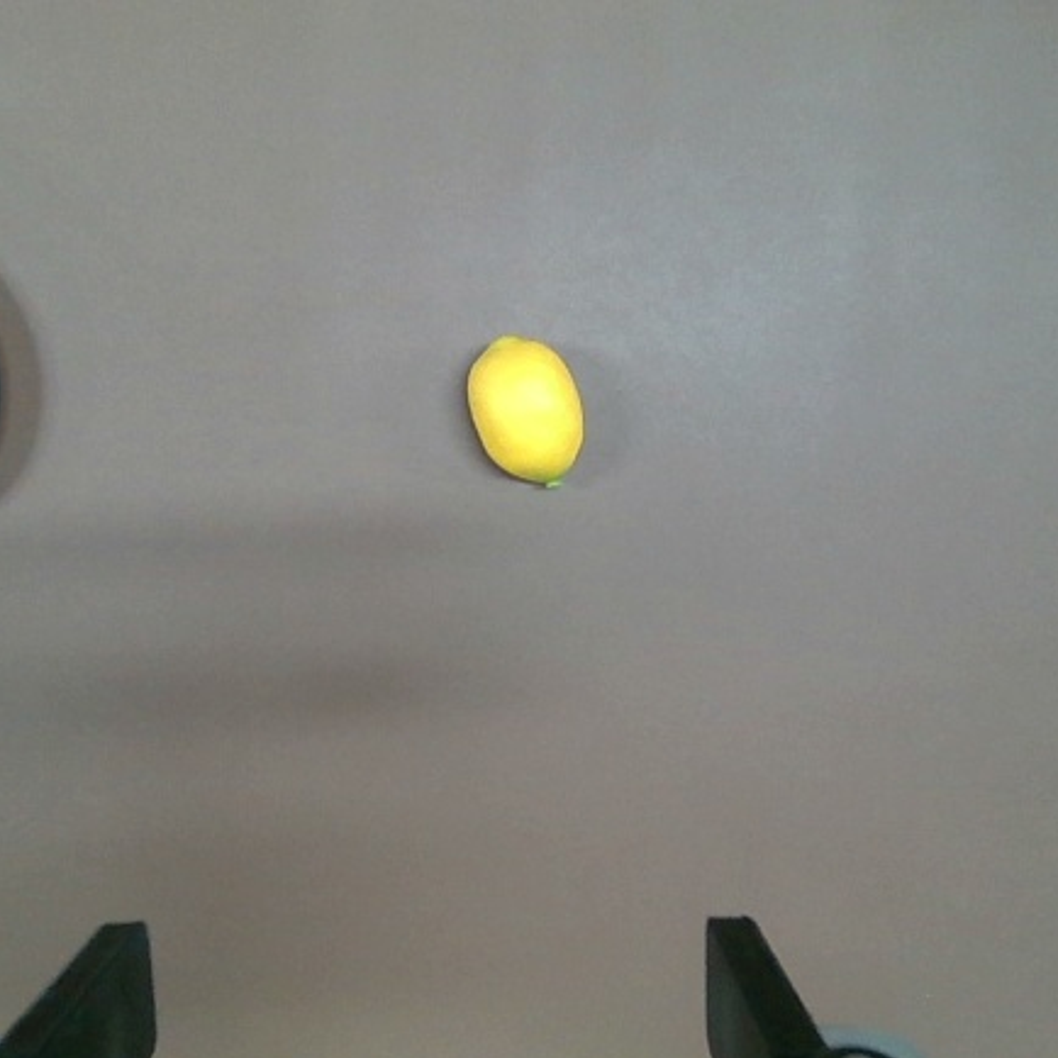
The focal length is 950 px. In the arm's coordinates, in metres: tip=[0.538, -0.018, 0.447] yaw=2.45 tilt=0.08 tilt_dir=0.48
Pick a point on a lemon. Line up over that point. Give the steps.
Lemon: at (522, 396)
Where the gripper would land: (491, 551)
Offset right in the image ≈ 0.020 m
Offset up in the image ≈ 0.096 m
Image right, in the arm's axes = (cos(yaw), sin(yaw)) = (cos(2.45), sin(2.45)) = (-0.770, 0.638)
Image up, in the arm's axes = (-sin(yaw), cos(yaw)) = (-0.638, -0.770)
Move = offset right × image right + offset up × image up = 0.020 × (-0.770, 0.638) + 0.096 × (-0.638, -0.770) = (-0.077, -0.061) m
Target = tip + move = (0.538, -0.018) + (-0.077, -0.061) = (0.461, -0.079) m
Distance to move = √((-0.077)² + (-0.061)²) = 0.098 m
Lined up to begin with (within 0.02 m)? 0.098 ≥ 0.02, so no
